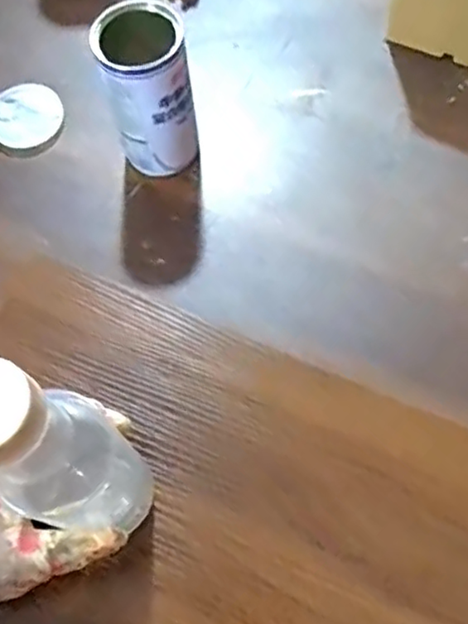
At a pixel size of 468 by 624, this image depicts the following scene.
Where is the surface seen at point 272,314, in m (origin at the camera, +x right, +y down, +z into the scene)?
(0.029, 0.002, 0.492)

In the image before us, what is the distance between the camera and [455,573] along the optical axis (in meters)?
0.401

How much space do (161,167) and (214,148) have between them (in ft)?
0.164

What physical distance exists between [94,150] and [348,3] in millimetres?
278

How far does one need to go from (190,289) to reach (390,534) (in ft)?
0.755

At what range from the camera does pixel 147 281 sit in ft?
1.695

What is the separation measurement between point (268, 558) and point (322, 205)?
11.02 inches

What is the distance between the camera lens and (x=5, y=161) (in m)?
0.575

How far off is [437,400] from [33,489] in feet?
0.908

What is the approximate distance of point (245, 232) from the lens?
527 mm

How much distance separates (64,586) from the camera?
40.8 centimetres

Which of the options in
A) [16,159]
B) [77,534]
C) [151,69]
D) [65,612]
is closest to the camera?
[77,534]

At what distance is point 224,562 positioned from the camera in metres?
0.416

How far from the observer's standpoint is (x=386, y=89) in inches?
22.55

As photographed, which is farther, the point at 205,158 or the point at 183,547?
the point at 205,158

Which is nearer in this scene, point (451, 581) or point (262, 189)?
point (451, 581)

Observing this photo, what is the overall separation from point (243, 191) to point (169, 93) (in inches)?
4.11

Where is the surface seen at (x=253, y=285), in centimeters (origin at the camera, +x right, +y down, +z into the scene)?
(1.5, -2.0, 50.3)

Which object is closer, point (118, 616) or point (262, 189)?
point (118, 616)

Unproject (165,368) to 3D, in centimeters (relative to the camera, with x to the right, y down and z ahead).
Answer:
(-4.9, 4.1, 46.3)

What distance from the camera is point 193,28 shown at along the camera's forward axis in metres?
0.611

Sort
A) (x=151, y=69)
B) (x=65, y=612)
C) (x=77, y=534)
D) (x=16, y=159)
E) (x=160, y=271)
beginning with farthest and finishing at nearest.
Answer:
(x=16, y=159)
(x=160, y=271)
(x=151, y=69)
(x=65, y=612)
(x=77, y=534)

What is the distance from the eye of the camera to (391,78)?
57.9cm
